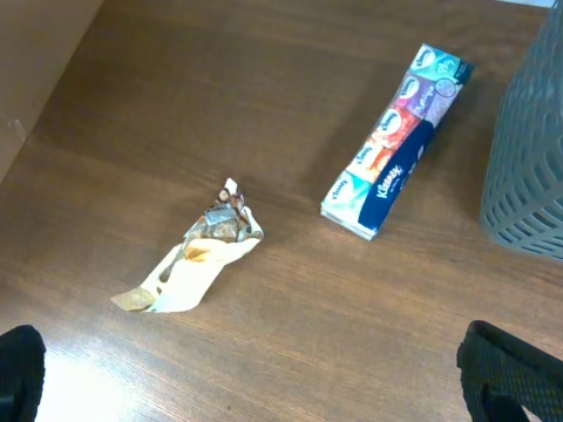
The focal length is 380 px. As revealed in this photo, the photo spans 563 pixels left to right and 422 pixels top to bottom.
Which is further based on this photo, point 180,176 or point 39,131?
point 39,131

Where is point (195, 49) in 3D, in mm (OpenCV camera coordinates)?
(-143, -268, 627)

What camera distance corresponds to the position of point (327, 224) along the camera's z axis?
1.672 feet

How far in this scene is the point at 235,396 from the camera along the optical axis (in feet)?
1.49

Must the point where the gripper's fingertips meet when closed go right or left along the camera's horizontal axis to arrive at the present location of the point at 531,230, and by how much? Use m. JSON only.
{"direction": "right", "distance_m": 0.243}

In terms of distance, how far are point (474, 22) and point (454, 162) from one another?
240 millimetres

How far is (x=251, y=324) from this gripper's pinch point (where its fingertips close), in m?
0.40

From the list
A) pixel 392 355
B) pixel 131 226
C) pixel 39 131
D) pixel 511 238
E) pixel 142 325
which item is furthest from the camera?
pixel 39 131

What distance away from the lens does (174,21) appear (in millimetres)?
652

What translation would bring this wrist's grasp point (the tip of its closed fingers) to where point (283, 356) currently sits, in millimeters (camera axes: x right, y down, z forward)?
(6, 144, 368)

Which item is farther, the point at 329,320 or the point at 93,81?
the point at 93,81

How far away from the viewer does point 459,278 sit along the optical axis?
0.47m

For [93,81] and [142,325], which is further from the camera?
[93,81]

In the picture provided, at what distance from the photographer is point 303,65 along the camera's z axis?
1.950ft

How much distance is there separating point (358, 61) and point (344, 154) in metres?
0.16

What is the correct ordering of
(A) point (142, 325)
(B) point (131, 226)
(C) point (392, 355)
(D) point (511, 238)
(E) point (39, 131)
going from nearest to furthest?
(D) point (511, 238), (C) point (392, 355), (A) point (142, 325), (B) point (131, 226), (E) point (39, 131)

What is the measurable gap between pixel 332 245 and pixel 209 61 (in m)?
0.36

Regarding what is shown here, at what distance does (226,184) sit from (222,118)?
123 millimetres

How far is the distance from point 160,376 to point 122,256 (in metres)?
0.17

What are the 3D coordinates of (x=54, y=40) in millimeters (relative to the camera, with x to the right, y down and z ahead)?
(-375, -282, 613)

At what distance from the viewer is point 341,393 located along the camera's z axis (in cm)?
44.4

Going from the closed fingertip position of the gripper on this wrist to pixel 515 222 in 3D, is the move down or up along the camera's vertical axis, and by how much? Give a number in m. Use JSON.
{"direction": "up", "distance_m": 0.023}

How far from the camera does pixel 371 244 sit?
1.625 ft

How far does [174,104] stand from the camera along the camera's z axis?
59.6cm

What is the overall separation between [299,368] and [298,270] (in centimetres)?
11.9

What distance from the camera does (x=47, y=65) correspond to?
1.999ft

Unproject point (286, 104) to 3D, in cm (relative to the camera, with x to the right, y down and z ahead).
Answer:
(0.8, -16.0, 57.4)
